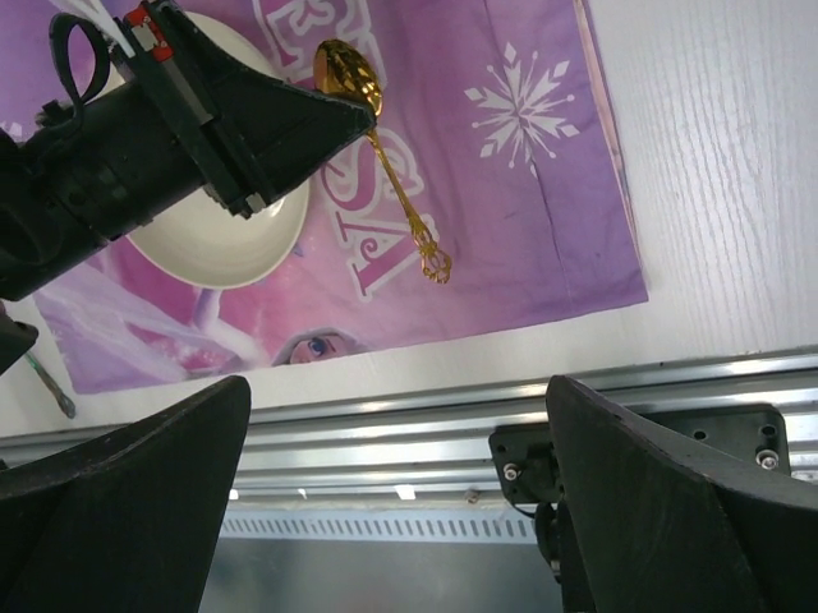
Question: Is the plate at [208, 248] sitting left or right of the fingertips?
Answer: left

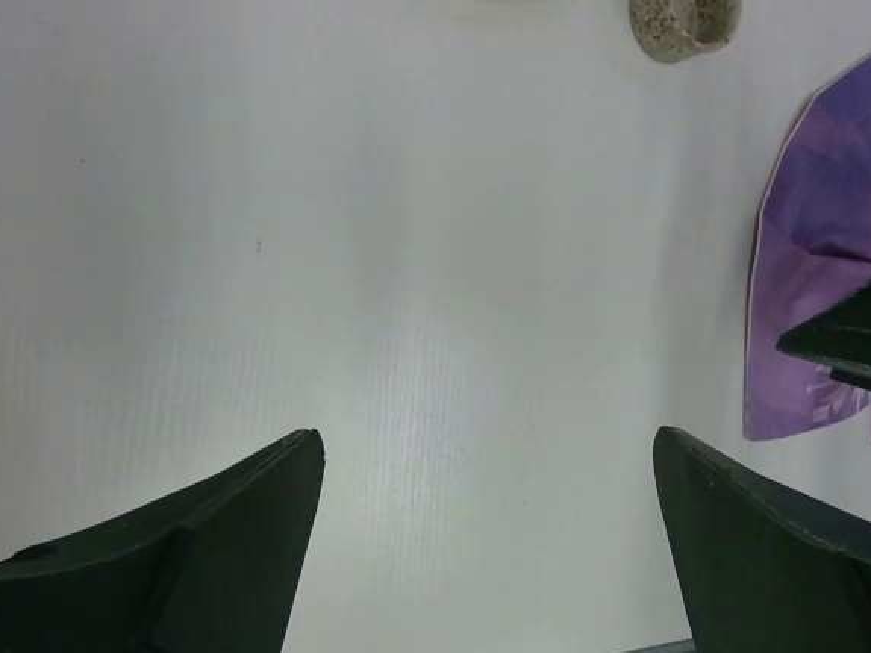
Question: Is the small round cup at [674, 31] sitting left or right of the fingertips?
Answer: right

